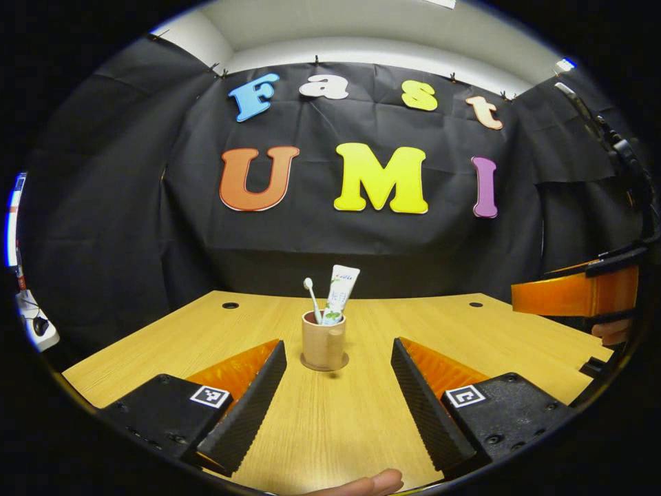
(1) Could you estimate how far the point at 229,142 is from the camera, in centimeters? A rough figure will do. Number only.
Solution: 70
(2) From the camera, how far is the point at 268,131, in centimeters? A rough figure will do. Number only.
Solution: 71
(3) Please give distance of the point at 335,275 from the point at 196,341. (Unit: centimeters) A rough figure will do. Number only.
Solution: 32
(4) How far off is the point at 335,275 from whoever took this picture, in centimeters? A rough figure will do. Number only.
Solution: 39
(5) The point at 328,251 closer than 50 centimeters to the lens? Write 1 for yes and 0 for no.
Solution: 0
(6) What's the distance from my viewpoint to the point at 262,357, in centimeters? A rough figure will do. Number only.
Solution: 12
